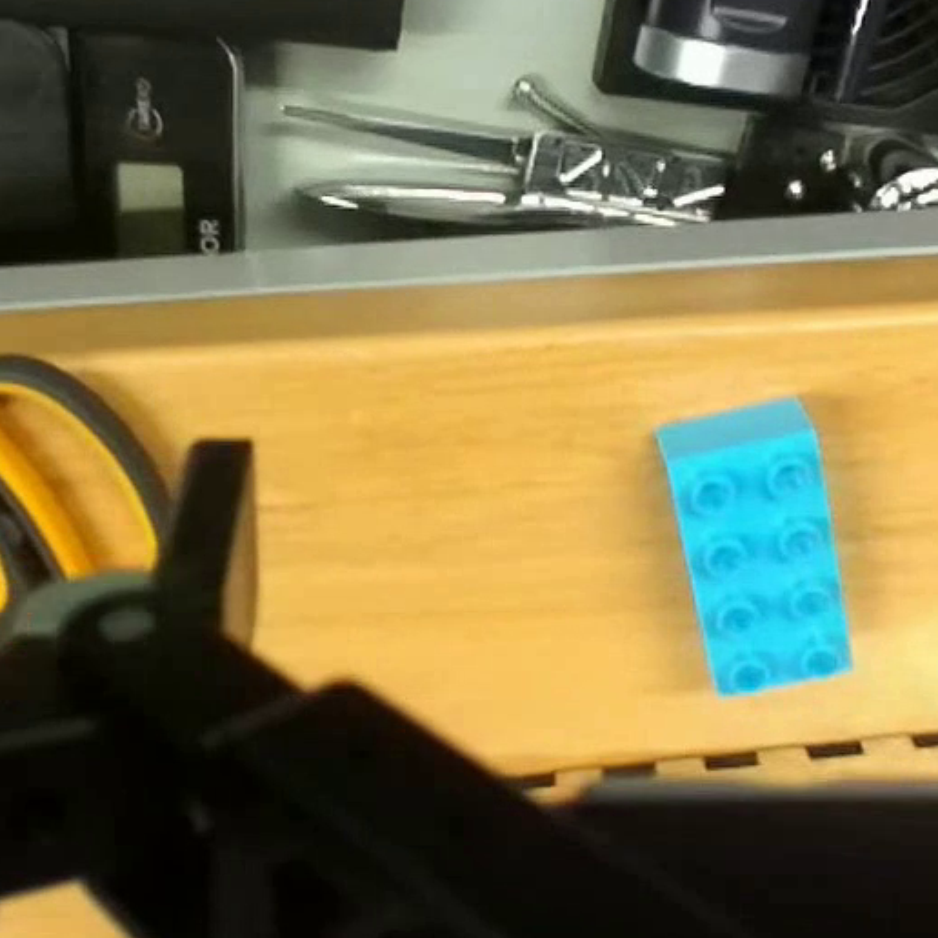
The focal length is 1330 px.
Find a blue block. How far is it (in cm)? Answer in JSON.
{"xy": [755, 546], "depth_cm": 31.2}
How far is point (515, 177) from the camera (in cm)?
43.2
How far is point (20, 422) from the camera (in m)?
0.32
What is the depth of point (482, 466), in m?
0.33
